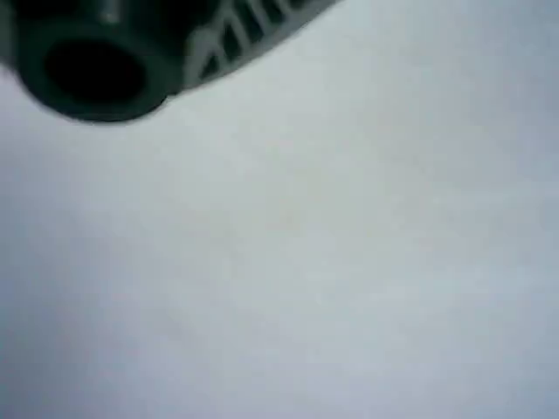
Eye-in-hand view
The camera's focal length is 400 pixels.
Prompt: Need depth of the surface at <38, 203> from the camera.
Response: 17.7 cm.

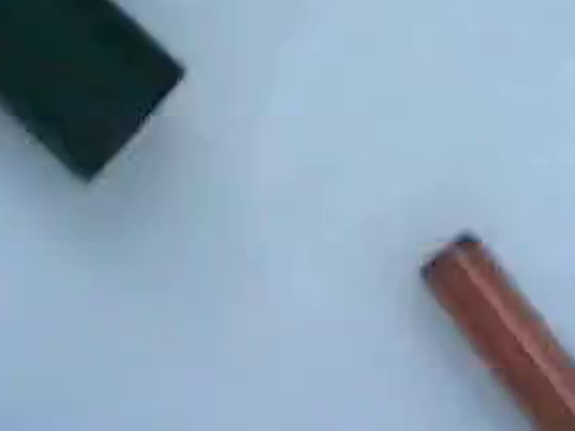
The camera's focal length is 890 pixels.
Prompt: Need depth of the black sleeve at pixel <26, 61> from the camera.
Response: 20.4 cm.

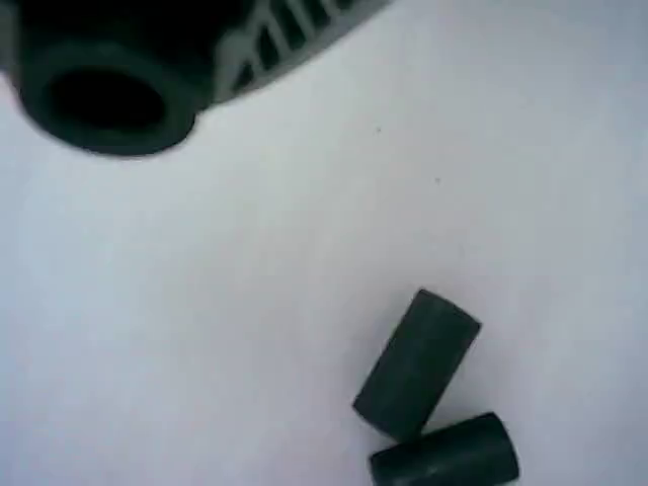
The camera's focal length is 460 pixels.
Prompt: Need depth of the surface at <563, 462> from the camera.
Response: 23.9 cm.

